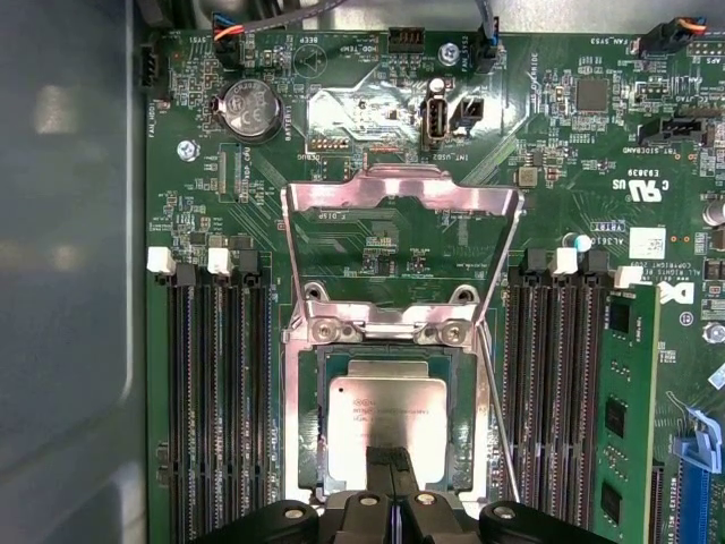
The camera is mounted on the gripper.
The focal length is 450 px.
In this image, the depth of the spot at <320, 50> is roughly 16.0 cm.
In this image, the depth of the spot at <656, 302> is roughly 13.1 cm.
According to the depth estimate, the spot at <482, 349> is 16.3 cm from the camera.
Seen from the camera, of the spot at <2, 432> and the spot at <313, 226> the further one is the spot at <313, 226>.
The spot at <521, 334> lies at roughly 16.2 cm from the camera.
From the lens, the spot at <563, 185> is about 16.1 cm away.
